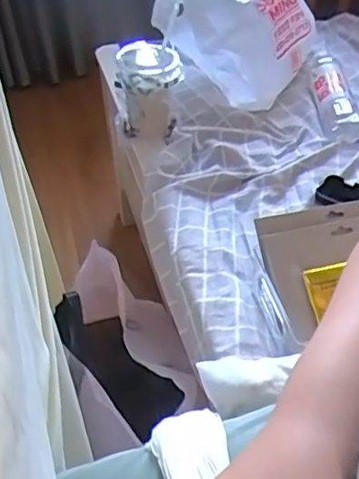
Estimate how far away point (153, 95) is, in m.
0.85
